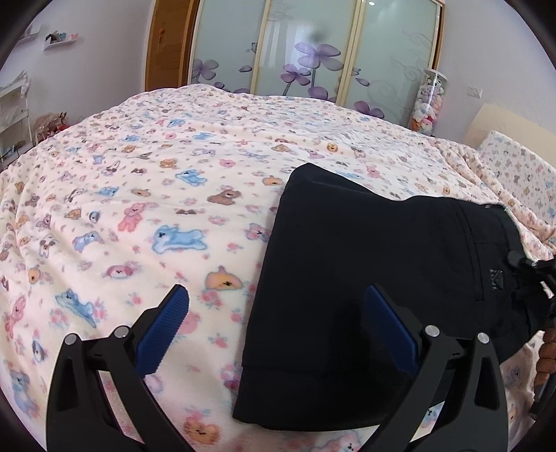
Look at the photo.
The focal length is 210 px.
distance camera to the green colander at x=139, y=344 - Not in view
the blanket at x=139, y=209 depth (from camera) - 19.6 centimetres
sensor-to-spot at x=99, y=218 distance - 18.0 centimetres
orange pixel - No orange visible
